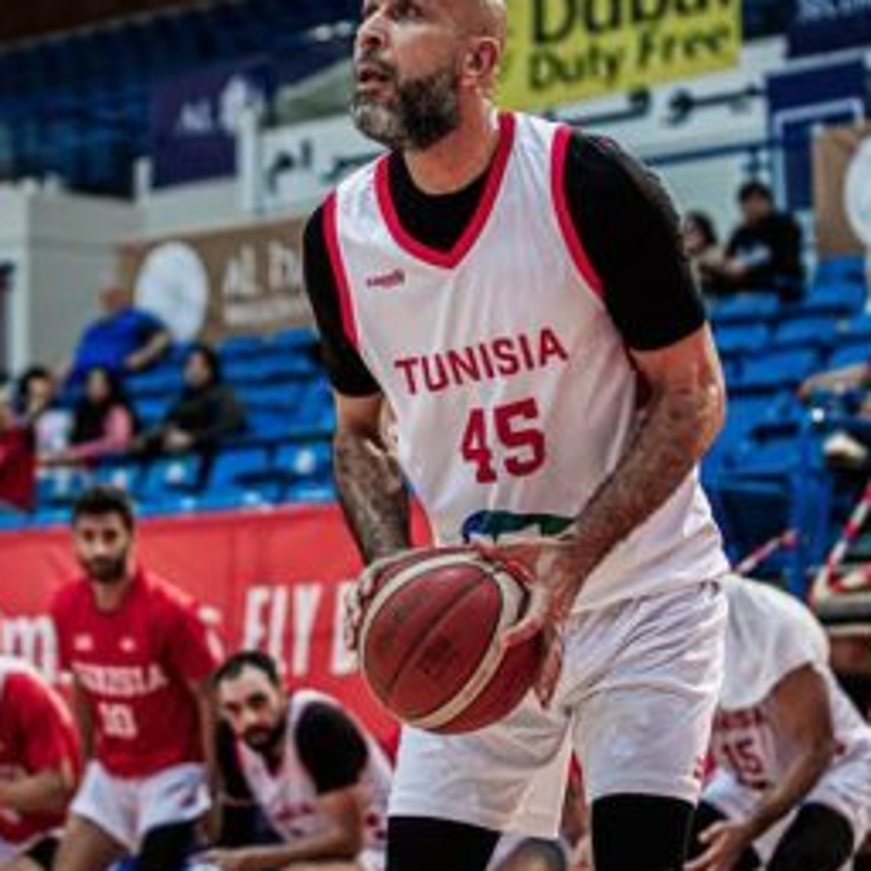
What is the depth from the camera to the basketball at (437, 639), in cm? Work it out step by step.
Opposite edges: (354, 639), (541, 639)
Real size parallel to the image plane: about 26.5 cm
Apparent size = 541 - 354 = 187 px
Focal length: about 2850 px
Depth = focal length * real size / apparent size = 2850 * 26.5 / 187 = 403.9 cm
